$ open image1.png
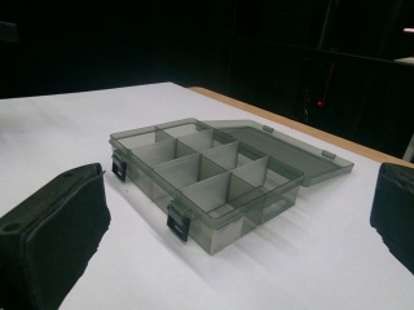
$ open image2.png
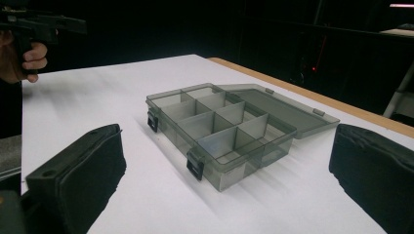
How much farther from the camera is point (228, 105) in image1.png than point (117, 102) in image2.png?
23.0 centimeters
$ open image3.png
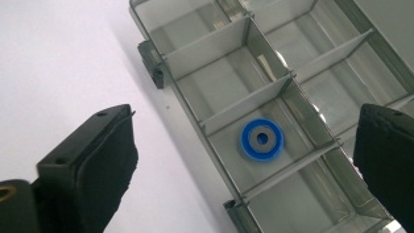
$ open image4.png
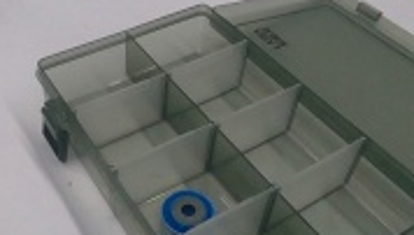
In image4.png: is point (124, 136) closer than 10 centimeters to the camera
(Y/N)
N
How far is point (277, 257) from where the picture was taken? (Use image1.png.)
24.4 centimeters
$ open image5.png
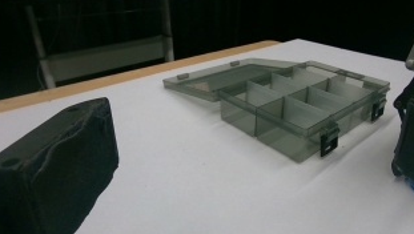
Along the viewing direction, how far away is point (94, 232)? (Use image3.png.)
7.3 centimeters
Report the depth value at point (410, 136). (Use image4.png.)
34.1 centimeters
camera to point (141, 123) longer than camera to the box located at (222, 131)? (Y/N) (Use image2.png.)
Y
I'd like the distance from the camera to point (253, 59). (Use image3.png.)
21.6 centimeters
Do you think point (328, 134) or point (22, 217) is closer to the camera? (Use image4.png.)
Point (22, 217)
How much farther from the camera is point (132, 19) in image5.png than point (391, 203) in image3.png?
165.4 centimeters
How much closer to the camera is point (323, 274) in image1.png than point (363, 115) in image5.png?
11.3 centimeters
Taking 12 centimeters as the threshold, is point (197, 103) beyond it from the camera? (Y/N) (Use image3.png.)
Y
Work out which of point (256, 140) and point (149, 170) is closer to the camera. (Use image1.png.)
Point (149, 170)
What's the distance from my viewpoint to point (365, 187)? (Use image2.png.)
7.0 centimeters
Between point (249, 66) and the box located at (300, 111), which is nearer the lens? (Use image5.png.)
The box located at (300, 111)
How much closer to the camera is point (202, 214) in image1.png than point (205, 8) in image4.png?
13.7 centimeters
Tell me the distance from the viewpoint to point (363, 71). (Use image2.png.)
145.6 centimeters
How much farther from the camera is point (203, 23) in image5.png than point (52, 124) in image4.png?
156.6 centimeters
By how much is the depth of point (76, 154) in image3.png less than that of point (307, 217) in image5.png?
15.6 centimeters
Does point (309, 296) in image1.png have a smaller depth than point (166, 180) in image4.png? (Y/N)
Y
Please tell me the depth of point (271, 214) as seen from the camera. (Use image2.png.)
21.3 centimeters
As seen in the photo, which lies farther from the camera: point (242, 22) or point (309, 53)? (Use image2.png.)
Point (309, 53)
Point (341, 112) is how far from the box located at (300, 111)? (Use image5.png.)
4.5 centimeters
